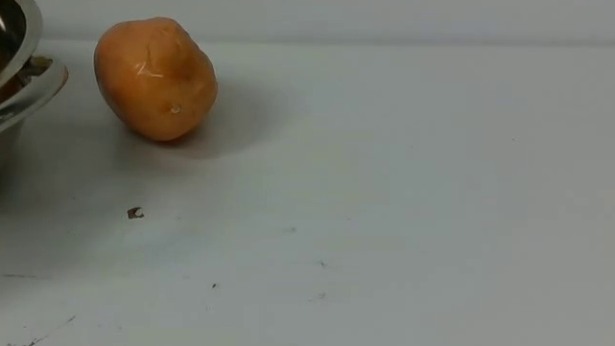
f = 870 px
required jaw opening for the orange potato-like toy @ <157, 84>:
7.1 centimetres
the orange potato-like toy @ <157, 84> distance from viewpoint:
44.4 centimetres
